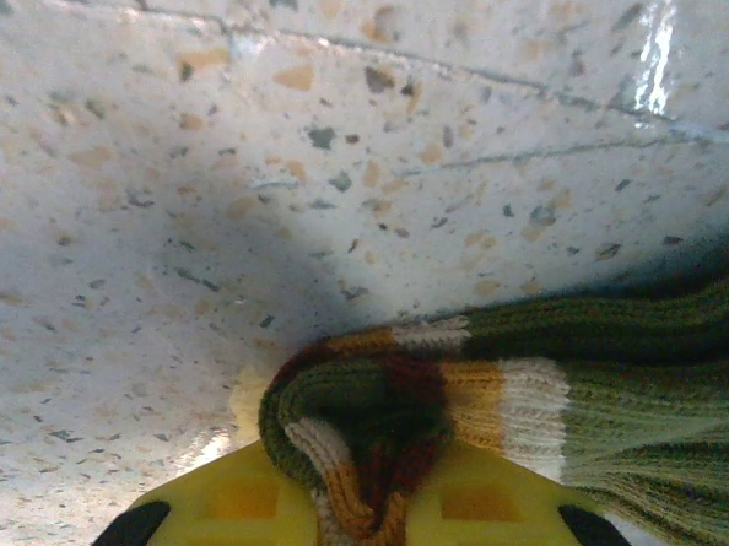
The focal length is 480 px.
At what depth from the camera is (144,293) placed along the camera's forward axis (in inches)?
2.51

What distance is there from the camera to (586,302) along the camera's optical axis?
0.234 feet

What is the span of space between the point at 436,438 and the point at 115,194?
0.200 ft

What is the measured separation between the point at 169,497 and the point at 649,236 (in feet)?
0.246

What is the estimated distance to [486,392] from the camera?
75 millimetres

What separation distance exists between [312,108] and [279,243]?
0.019m

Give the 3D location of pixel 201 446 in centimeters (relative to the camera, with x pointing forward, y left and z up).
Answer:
(9.9, 3.4, -3.6)

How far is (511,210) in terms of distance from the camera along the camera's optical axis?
60 millimetres

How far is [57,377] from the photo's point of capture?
0.248ft

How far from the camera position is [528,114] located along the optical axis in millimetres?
51

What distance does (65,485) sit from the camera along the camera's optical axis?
10.6 cm

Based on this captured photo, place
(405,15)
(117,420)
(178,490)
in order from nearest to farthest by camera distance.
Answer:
(405,15) < (178,490) < (117,420)

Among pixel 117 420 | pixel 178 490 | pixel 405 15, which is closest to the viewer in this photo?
pixel 405 15

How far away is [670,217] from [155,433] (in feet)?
0.314

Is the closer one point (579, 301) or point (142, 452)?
point (579, 301)

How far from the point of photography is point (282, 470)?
2.78 inches

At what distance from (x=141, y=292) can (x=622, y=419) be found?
7.4 centimetres

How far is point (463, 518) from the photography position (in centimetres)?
7.0

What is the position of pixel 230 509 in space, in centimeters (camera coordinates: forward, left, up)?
(7.0, 2.0, -3.5)

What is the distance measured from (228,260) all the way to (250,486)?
0.034 meters

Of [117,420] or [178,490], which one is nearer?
[178,490]

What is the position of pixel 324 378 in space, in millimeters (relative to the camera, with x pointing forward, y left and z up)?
(73, 6, -16)
